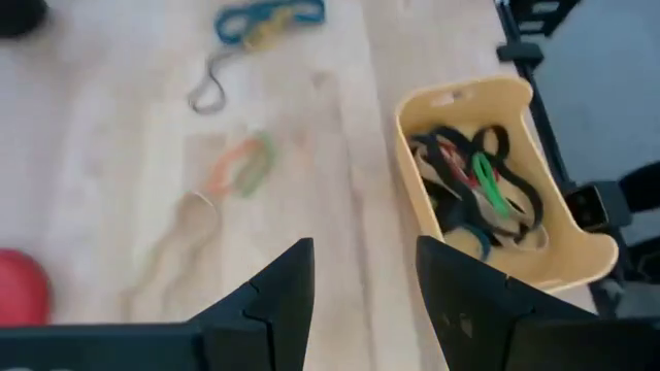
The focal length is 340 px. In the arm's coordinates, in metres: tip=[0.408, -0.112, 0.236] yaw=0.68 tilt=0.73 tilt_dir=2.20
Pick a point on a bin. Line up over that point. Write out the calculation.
Bin: pixel (485, 186)
Spot straight below the gripper: (332, 297)
Offset right in the image ~ 0.150 m
Offset up in the image ~ 0.104 m
Image right, in the arm's axes = (cos(yaw), sin(yaw)) = (cos(0.68), sin(0.68)) = (0.778, 0.629)
Image up, in the arm's axes = (-sin(yaw), cos(yaw)) = (-0.629, 0.778)
Move = offset right * image right + offset up * image up = 0.150 * (0.778, 0.629) + 0.104 * (-0.629, 0.778) = (0.051, 0.175) m
Target = tip + move = (0.408, -0.112) + (0.051, 0.175) = (0.459, 0.063) m
Distance to move = sqrt(0.051**2 + 0.175**2) = 0.182 m
Already lined up (within 0.02 m)? 0.182 >= 0.02, so no
